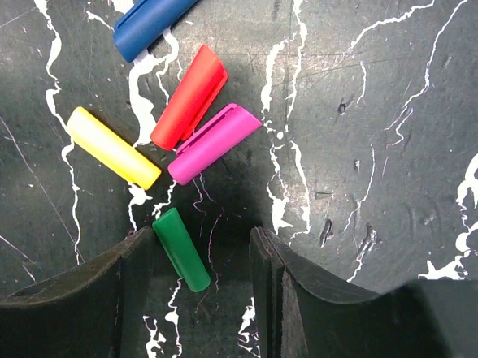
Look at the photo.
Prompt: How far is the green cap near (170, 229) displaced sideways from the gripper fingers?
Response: Close to 0.013 m to the left.

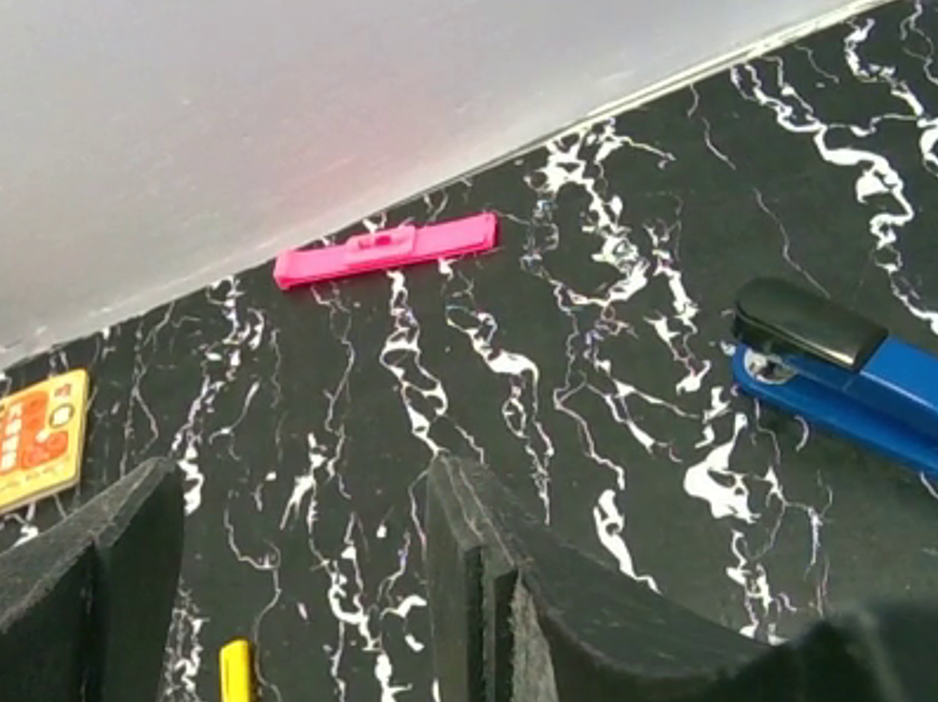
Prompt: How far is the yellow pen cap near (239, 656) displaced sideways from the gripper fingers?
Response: Close to 0.049 m to the left.

